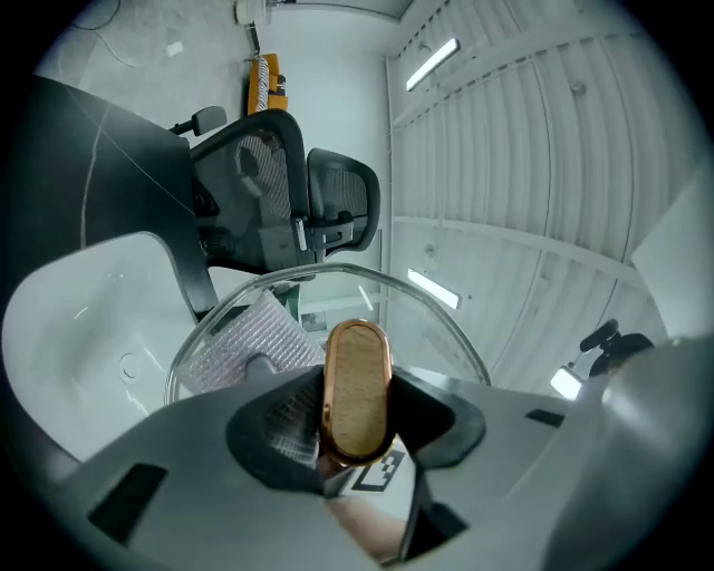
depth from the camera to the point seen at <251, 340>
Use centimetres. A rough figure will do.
13
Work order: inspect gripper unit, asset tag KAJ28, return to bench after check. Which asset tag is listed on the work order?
KAJ28
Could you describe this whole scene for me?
A gripper holds a tan, rounded oblong object with a shiny copper-coloured rim, in front of a clear, round-rimmed container. To the left, a white basin-like dish sits on a dark surface with pale veins, next to a black mesh office chair. The view is turned on its side, with a white ribbed ceiling and bright strip lights on the right.
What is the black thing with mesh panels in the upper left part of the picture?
It is an office chair.
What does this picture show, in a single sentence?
It is a sideways fisheye view of a gripper holding a small oblong object near a dark tabletop in a bright indoor space with a high white ceiling.
